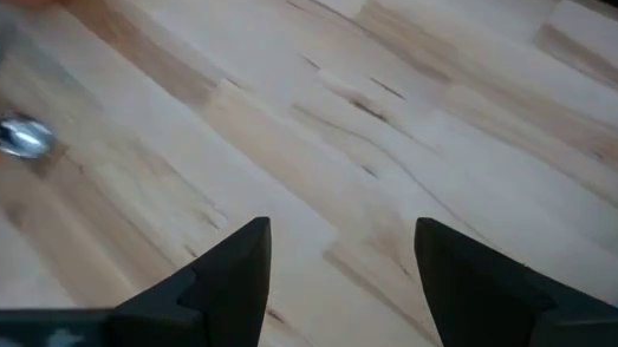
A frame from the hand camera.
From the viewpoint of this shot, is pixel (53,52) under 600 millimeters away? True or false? True
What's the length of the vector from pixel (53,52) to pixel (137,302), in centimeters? 39.5 centimeters
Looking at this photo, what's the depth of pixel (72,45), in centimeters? 35.8 centimeters
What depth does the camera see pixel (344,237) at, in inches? 10.2 inches
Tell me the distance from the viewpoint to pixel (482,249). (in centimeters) 8.4 centimeters
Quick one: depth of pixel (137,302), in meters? 0.061 meters
